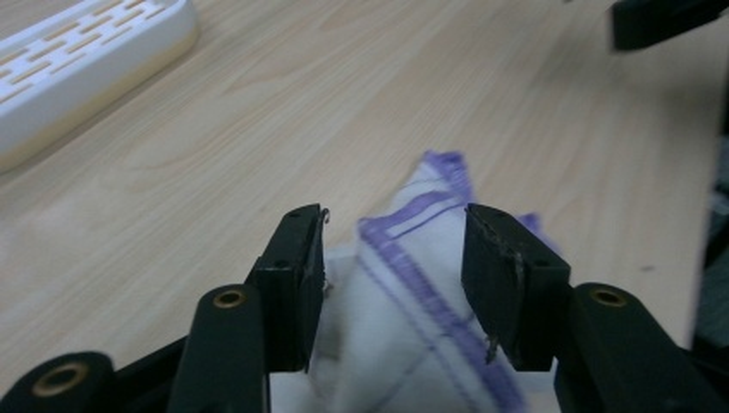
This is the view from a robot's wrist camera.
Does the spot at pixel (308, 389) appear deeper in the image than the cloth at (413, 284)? nope
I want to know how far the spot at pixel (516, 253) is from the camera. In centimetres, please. 7.5 centimetres
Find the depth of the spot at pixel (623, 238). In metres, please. 0.189 metres
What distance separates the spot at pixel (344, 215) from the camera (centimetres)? 18.1 centimetres
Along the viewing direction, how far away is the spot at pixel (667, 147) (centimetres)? 22.7 centimetres
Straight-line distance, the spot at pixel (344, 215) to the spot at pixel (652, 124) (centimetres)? 20.9 centimetres
